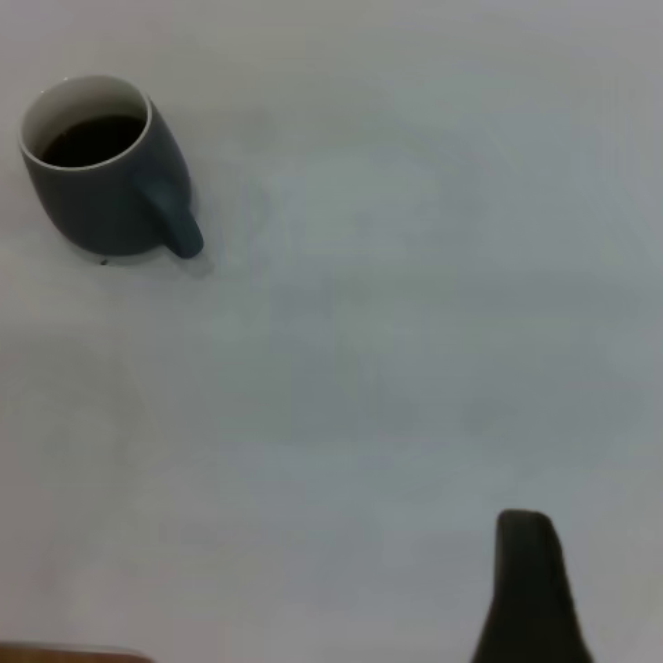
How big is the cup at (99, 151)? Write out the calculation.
True span: about 11.5 cm
Opposite edges: (68, 79), (142, 252)
Span in the image = sqrt((142 - 68)^2 + (252 - 79)^2) = 188 px
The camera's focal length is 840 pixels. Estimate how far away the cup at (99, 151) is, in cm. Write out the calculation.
Distance from the camera = focal length * true span / span in the image = 840 * 11.5 / 188 = 51.4 cm
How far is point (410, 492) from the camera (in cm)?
48.0
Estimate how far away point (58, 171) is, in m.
0.494
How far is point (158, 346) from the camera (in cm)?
52.7
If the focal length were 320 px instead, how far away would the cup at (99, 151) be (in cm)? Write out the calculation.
Distance from the camera = focal length * true span / span in the image = 320 * 11.5 / 188 = 19.6 cm
